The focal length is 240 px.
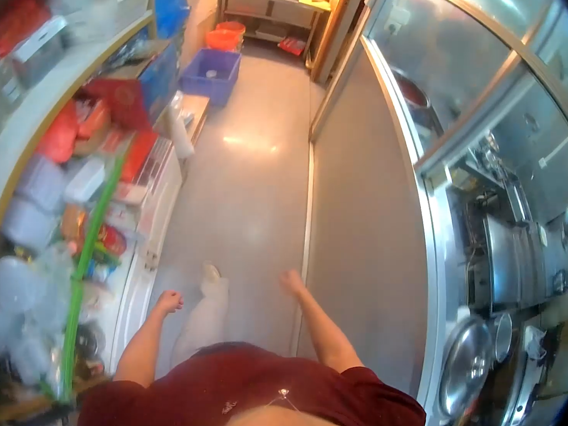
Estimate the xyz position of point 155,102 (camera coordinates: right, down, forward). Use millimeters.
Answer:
(-402, -353, 615)

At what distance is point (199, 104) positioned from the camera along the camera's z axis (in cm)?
151.0

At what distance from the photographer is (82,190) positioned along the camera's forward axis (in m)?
0.464

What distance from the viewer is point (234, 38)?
189.5 cm

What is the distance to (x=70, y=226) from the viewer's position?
443 mm

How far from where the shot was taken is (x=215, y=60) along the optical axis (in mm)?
1891

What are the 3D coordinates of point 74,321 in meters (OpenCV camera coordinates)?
(-0.488, 0.270, 0.349)

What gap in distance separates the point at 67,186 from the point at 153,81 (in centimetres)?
39.2

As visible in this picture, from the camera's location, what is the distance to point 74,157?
0.467 m

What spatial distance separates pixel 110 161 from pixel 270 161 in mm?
1263

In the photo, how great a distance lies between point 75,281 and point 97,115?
1.442 feet

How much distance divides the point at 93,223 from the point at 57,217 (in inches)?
5.55

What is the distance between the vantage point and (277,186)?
1616mm

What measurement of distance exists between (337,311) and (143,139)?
143.2cm

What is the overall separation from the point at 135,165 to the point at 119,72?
0.449 meters

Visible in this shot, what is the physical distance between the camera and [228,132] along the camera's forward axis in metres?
1.776

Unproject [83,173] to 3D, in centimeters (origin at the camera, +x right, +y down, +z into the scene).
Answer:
(-55.6, -10.7, 47.7)

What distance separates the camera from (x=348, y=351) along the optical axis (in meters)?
0.398
